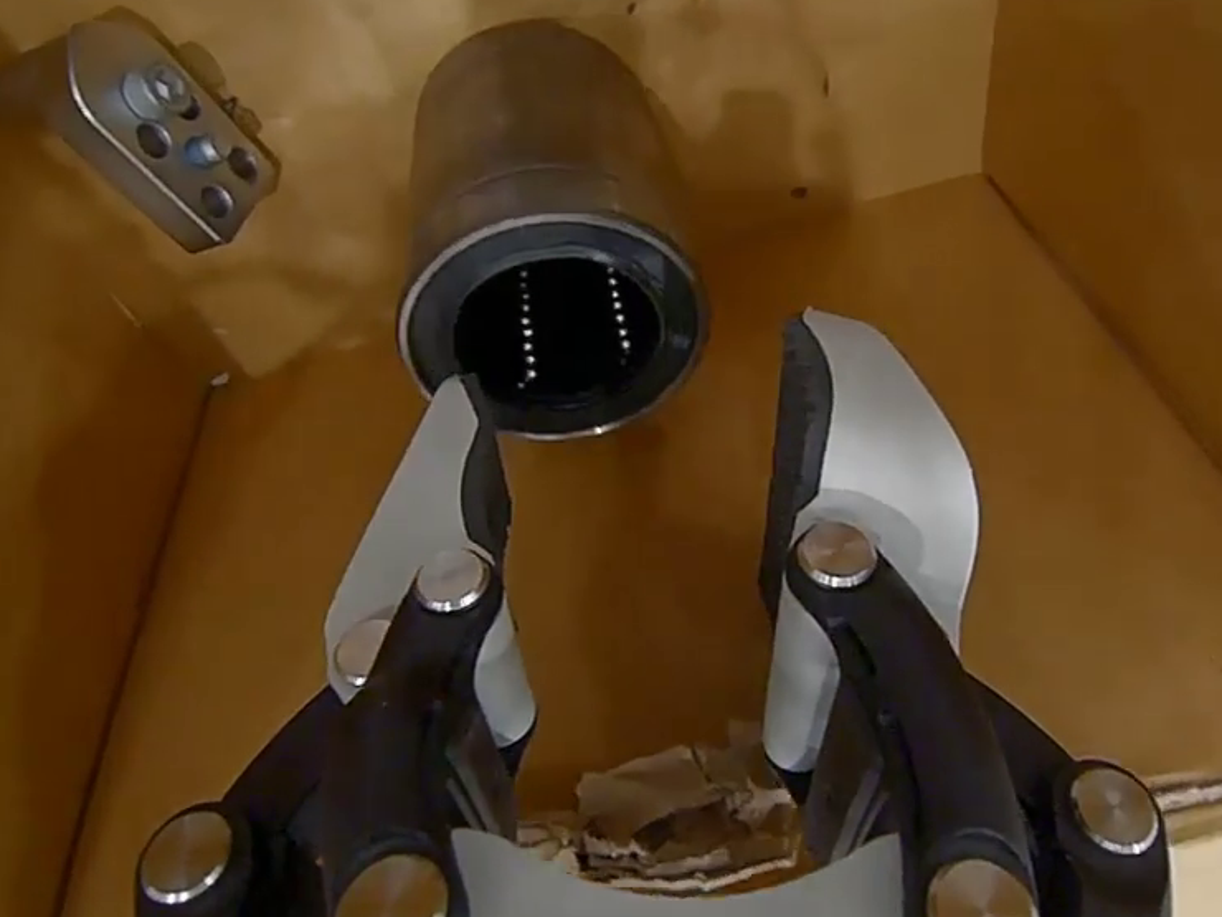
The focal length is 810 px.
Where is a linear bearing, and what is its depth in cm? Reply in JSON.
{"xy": [545, 222], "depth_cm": 12.7}
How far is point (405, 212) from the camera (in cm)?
19.0
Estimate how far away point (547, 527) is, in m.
0.169
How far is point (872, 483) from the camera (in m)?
0.086
